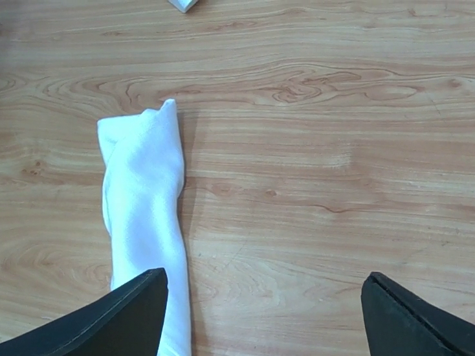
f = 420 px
- the cloth at pixel (140, 144) lateral position vs fingertips (mm; use signs: + is right): -110
- the cloth at pixel (140, 144) camera range (mm): 375
